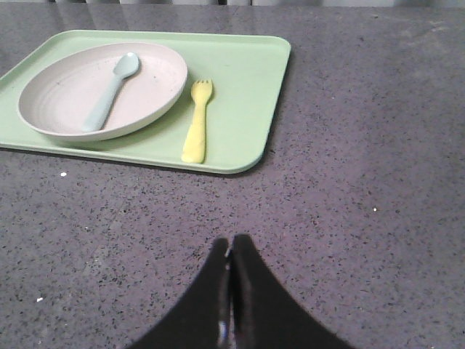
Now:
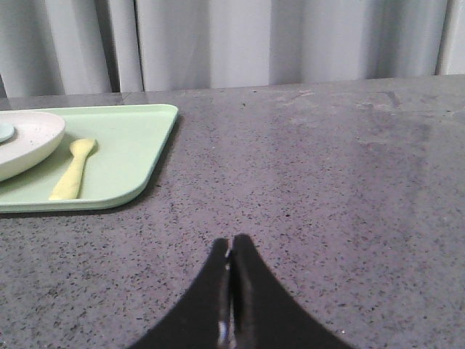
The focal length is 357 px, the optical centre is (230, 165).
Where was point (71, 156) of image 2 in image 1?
[193, 103]
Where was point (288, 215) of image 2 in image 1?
[397, 211]
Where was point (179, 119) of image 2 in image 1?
[290, 57]
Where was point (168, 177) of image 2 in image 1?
[280, 141]
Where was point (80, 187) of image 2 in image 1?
[205, 145]
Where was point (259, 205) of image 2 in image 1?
[369, 193]
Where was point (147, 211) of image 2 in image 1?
[264, 181]
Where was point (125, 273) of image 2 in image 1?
hidden
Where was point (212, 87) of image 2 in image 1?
[325, 5]
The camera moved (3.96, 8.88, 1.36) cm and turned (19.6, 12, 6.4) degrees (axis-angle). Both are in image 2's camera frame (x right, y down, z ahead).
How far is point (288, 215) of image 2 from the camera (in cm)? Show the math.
Same point in image 1: (397, 211)
Lens distortion: small
With the camera's turn undone = (397, 211) rotated by (-19.6, -12, -6.4) degrees = (335, 321)
Disparity in y = 321 - 215 = 106 px
Pixels from centre = 321 - 165 = 156 px
Depth = (focal length * move down - pixels from centre * move ahead) / disparity = (357 * 8.88 - 156 * 1.36) / 106 = (3170.16 - 212.16) / 106 = 2958 / 106 = 27.9 cm
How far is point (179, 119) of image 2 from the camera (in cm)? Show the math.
Same point in image 1: (290, 57)
Lens distortion: small
With the camera's turn undone = (290, 57) rotated by (-19.6, -12, -6.4) degrees = (208, 181)
Disparity in y = 181 - 119 = 62 px
Pixels from centre = 181 - 165 = 16 px
Depth = (focal length * move down - pixels from centre * move ahead) / disparity = (357 * 8.88 - 16 * 1.36) / 62 = (3170.16 - 21.76) / 62 = 3148.4 / 62 = 50.8 cm
